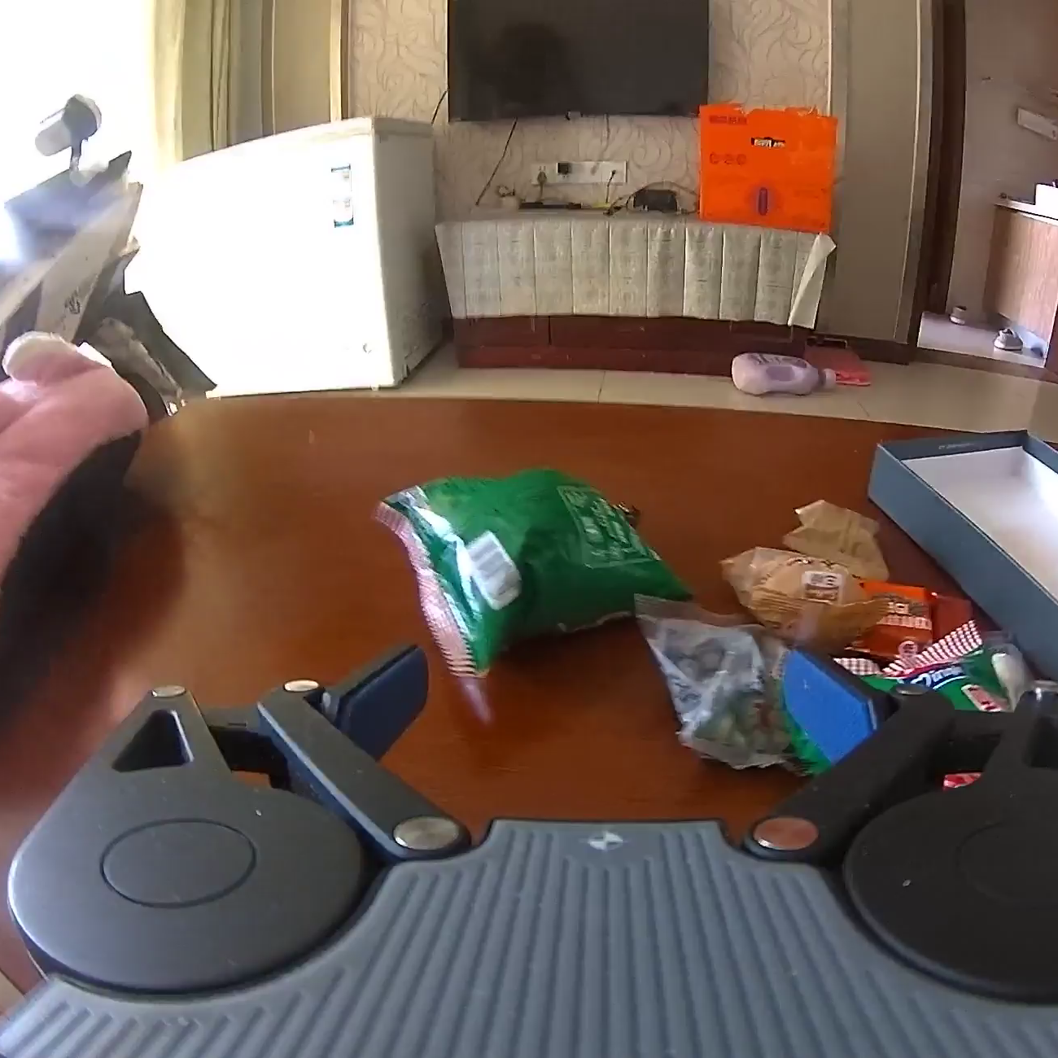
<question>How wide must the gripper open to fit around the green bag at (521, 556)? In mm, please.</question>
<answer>~107 millimetres</answer>
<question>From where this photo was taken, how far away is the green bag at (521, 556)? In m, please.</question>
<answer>~0.262 metres</answer>
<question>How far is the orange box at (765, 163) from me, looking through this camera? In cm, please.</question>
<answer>~160.0 centimetres</answer>
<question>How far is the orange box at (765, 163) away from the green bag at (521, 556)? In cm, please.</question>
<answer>~178.5 centimetres</answer>
